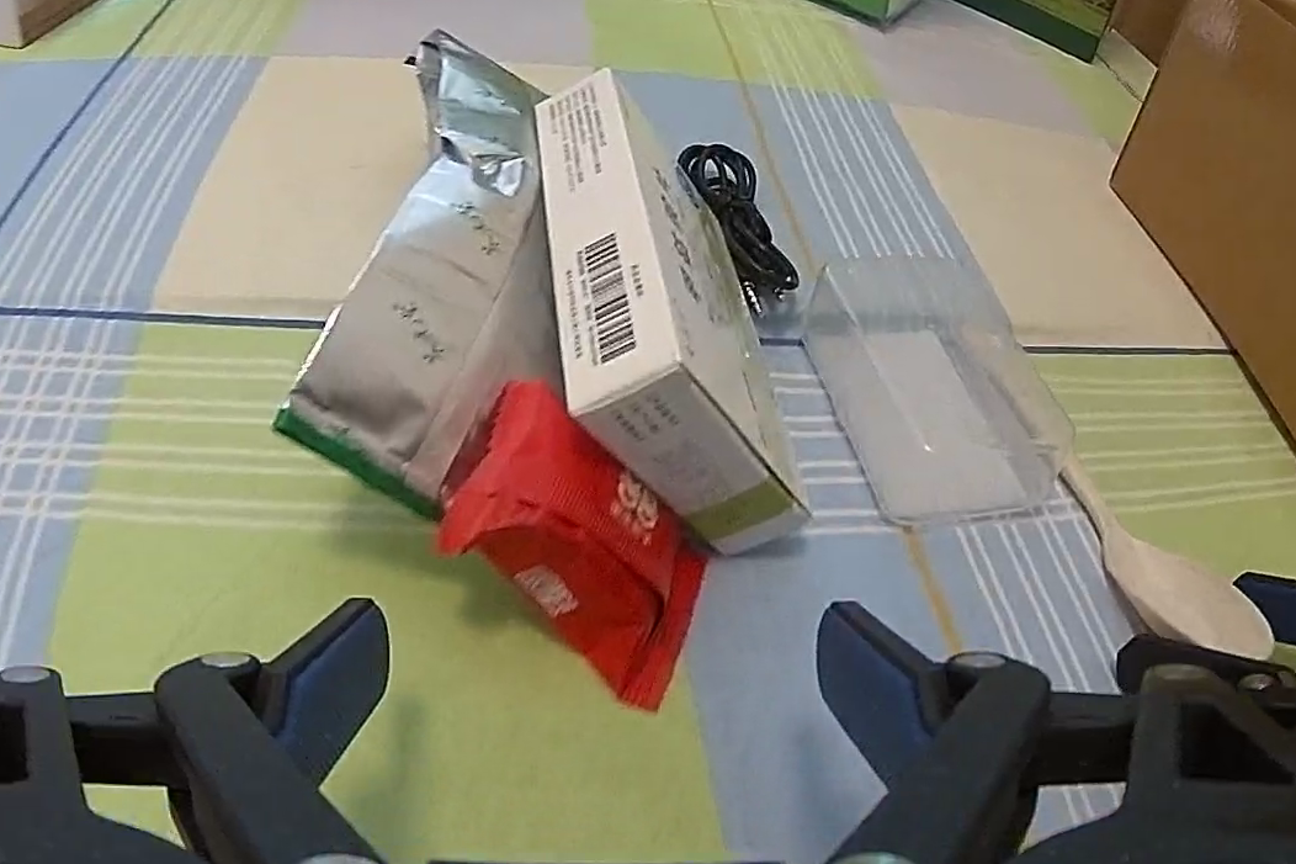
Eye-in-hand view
Side to side, the width of the red packet seen at (x=577, y=558) is about 3.4 centimetres.
By my estimate, the checked bench seen at (x=10, y=472) is 20.6 centimetres from the camera.
The range from the camera to the red packet seen at (x=577, y=558) is 18.6 centimetres.
The estimated distance from the silver foil pouch seen at (x=429, y=312) to the red packet seen at (x=577, y=558) is 6.4 centimetres.
